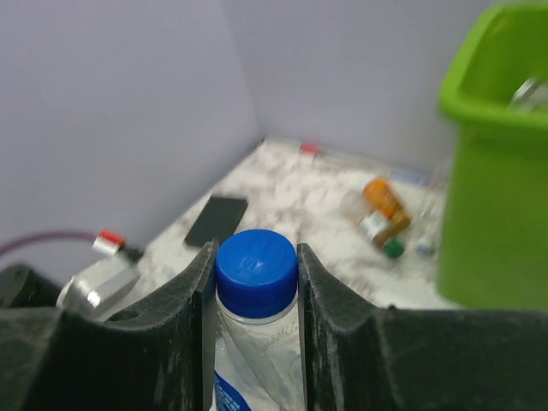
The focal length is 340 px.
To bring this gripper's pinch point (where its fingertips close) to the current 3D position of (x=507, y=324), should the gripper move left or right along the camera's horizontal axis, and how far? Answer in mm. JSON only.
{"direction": "right", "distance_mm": 29}

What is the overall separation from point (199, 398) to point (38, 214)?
71.0 cm

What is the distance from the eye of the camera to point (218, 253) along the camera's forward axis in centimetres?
12.6

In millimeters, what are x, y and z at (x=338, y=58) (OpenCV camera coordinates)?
(133, -321, 718)

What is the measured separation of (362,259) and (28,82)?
2.233 feet

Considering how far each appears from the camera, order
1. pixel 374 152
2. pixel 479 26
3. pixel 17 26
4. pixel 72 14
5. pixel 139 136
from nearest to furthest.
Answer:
pixel 479 26
pixel 17 26
pixel 72 14
pixel 139 136
pixel 374 152

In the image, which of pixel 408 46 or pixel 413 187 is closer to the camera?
pixel 408 46

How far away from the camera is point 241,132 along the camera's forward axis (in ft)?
3.309

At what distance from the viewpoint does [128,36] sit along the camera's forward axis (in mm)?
671

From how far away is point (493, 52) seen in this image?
47.8cm

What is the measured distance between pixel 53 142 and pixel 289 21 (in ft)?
1.782

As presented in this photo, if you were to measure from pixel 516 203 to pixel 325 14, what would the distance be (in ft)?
1.701

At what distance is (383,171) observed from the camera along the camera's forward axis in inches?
32.46

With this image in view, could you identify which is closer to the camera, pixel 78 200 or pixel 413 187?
pixel 78 200

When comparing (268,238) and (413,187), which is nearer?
(268,238)

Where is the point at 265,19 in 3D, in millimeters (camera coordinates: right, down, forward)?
(-25, -433, 764)

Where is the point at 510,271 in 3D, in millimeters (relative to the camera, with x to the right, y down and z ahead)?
(312, 85, 442)

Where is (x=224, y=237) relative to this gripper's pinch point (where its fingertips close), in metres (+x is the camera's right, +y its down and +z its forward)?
(-0.110, 0.047, 0.601)

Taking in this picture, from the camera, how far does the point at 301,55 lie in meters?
0.771

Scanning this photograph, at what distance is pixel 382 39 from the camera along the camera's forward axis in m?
0.634

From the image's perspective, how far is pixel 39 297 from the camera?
10.32 inches

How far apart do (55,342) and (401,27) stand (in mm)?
703

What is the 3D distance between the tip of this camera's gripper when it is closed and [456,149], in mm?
312

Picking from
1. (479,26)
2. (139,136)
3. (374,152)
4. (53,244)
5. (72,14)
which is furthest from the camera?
(374,152)

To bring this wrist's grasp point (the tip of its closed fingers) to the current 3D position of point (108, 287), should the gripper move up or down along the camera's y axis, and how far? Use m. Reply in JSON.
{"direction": "down", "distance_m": 0.034}

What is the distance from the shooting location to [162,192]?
2.802 ft

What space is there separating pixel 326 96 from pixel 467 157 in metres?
0.505
